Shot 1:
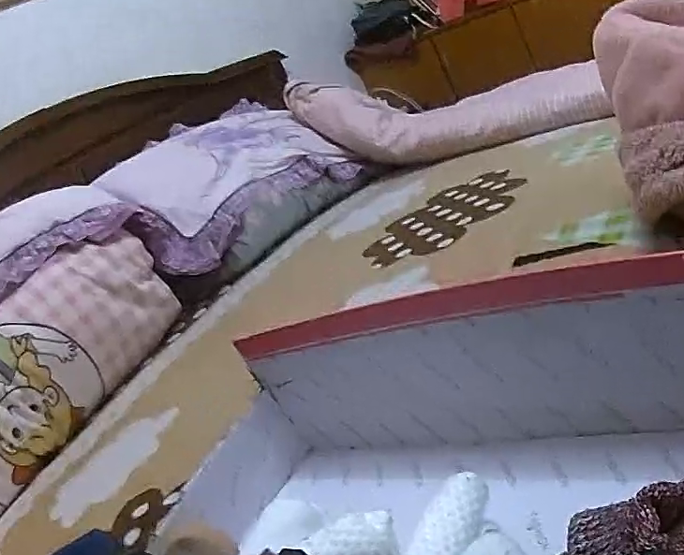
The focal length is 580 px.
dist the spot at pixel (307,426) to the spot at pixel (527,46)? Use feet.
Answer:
About 7.1 feet apart.
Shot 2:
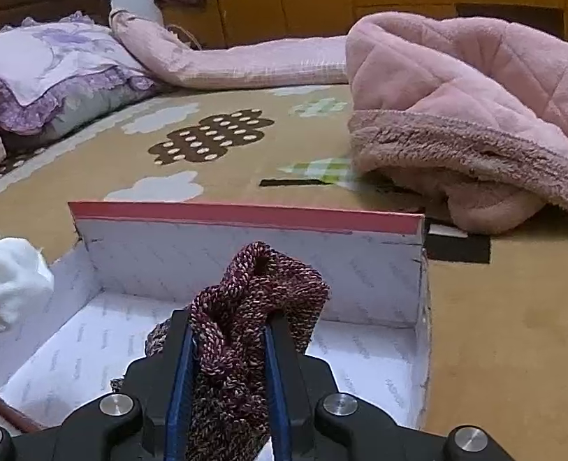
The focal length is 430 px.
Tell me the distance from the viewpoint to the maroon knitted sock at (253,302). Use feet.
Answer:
Estimated at 0.4 feet.
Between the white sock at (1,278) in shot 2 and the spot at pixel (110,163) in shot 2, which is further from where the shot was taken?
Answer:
The spot at pixel (110,163) in shot 2 sits farther back.
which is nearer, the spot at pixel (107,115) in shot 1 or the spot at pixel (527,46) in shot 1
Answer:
Going with the spot at pixel (107,115) in shot 1.
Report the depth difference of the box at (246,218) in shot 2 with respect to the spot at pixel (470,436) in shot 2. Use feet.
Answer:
0.7 feet farther.
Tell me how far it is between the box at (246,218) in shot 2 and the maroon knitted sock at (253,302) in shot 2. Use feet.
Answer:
The distance is about 0.5 feet.
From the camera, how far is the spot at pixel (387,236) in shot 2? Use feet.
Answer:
That's 0.8 feet.
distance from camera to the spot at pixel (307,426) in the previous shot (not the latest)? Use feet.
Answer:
That's 1.2 feet.
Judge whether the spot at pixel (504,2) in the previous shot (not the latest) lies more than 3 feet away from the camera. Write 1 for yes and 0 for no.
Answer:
1
